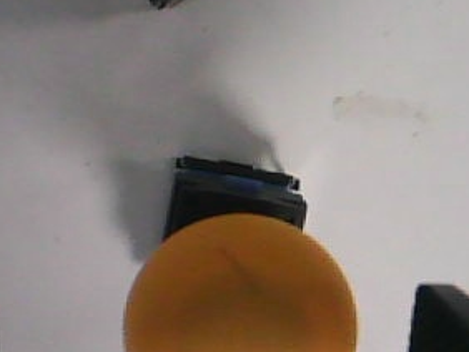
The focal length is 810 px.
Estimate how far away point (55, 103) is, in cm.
20.1
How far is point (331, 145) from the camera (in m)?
0.205
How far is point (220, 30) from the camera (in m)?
0.200
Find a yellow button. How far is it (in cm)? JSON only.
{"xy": [238, 308], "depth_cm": 13.0}
